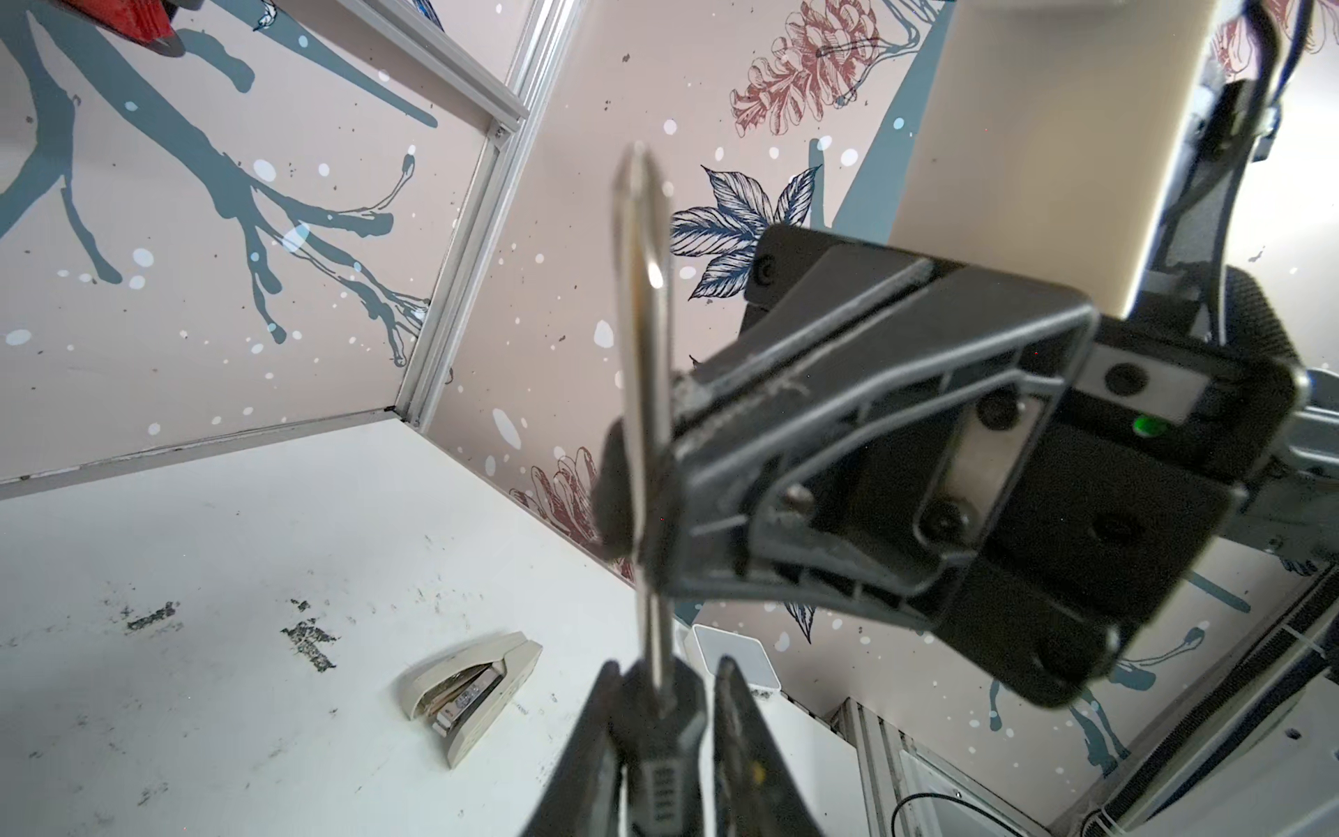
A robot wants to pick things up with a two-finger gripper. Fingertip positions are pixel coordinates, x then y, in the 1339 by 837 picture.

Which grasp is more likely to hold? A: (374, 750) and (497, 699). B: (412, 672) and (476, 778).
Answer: B

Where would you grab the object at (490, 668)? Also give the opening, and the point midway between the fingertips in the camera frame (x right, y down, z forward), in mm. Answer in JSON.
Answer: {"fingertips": [[457, 642], [529, 723]], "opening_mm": 88, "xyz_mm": [-143, 208, 384]}

